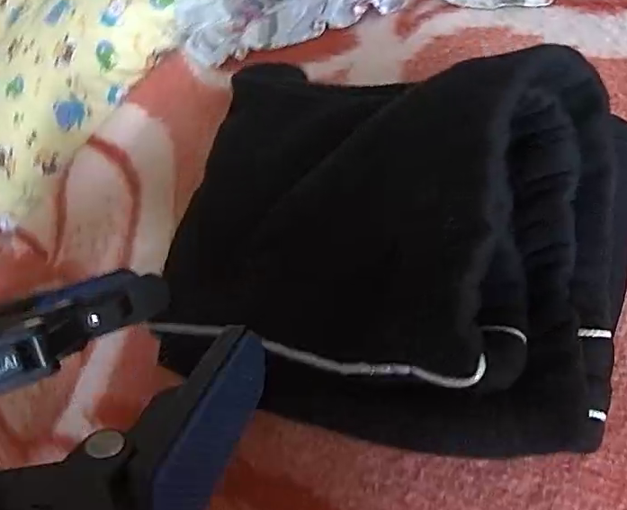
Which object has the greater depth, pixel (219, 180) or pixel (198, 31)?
Pixel (198, 31)

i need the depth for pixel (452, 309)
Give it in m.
Approx. 0.126 metres

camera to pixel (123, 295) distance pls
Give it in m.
Approx. 0.225 metres

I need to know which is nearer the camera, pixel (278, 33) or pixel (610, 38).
Pixel (610, 38)

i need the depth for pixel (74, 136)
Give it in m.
Approx. 0.510 metres

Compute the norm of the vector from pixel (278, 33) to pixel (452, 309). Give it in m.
Approx. 0.357 metres

